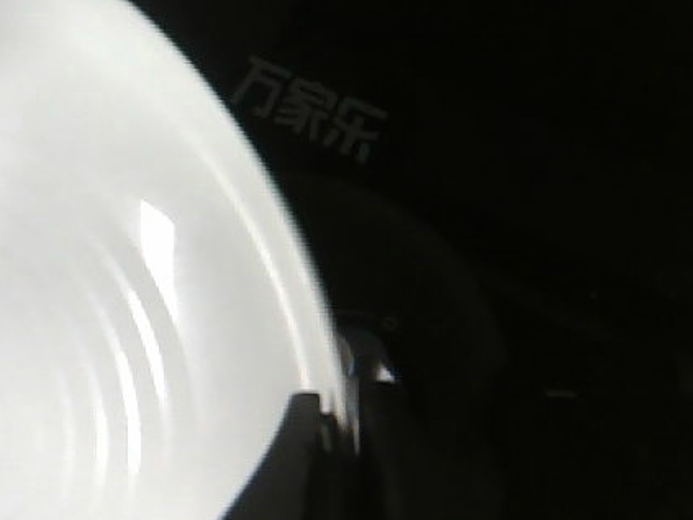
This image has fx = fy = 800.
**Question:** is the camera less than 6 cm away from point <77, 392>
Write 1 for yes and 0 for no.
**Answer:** 0

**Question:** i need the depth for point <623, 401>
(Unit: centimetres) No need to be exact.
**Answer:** 18 cm

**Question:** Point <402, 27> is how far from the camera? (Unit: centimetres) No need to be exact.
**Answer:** 21 cm

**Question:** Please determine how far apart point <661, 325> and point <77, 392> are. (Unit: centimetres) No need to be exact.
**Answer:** 12 cm

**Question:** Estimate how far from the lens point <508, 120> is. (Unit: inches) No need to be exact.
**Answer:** 8 in

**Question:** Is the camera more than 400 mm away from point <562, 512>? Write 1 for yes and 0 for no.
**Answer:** 0

